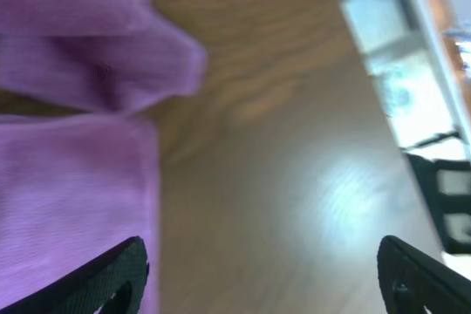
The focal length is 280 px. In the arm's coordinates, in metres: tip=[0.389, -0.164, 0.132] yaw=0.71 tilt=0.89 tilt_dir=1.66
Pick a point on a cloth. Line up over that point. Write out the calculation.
Cloth: pixel (70, 168)
Spot straight below the gripper: (147, 243)
Offset right in the picture ≈ -0.055 m
Offset up in the picture ≈ 0.048 m
Picture right, in the arm's axes = (cos(yaw), sin(yaw)) = (cos(0.71), sin(0.71)) = (0.758, 0.652)
Picture up, in the arm's axes = (-sin(yaw), cos(yaw)) = (-0.652, 0.758)
Move = offset right × picture right + offset up × picture up = -0.055 × (0.758, 0.652) + 0.048 × (-0.652, 0.758) = (-0.073, 0.001) m
New position = tip + move = (0.389, -0.164) + (-0.073, 0.001) = (0.316, -0.163) m
Length of the move = √((-0.073)² + 0.001²) = 0.073 m
Lined up before moving (within 0.02 m)? 0.073 ≥ 0.02, so no
